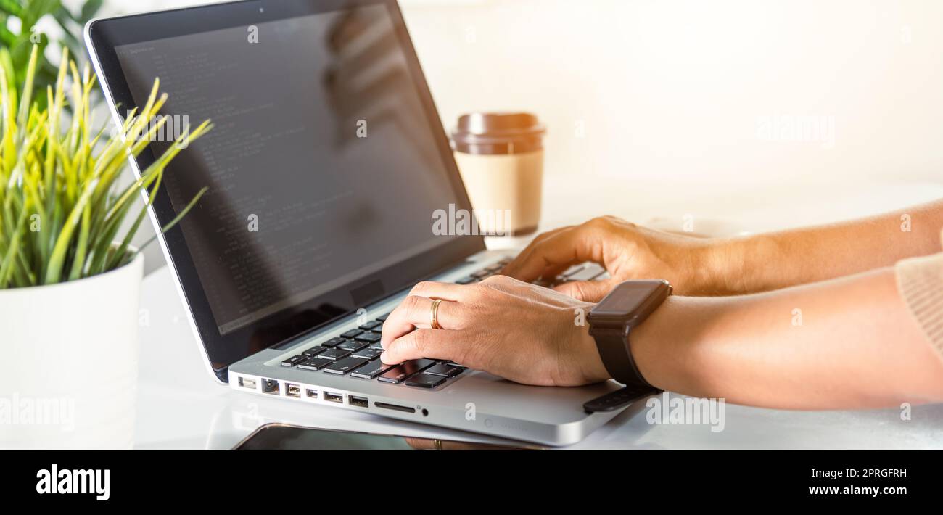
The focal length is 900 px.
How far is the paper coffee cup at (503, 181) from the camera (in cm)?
141.9
